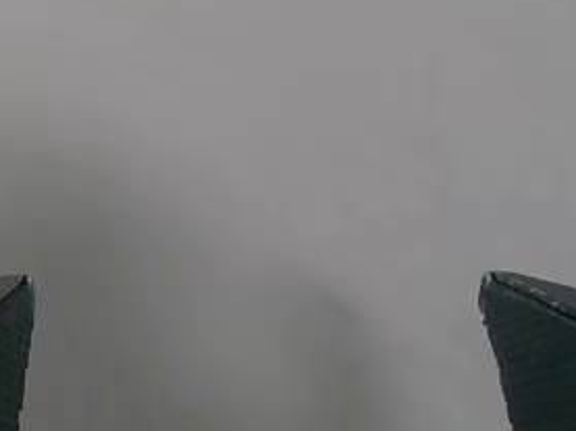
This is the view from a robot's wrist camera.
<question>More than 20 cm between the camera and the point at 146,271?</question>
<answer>No</answer>
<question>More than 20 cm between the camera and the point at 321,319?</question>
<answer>No</answer>
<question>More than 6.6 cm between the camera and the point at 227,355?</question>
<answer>Yes</answer>
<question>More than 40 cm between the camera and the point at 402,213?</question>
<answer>No</answer>
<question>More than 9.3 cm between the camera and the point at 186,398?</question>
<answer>Yes</answer>
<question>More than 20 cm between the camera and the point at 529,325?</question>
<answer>No</answer>
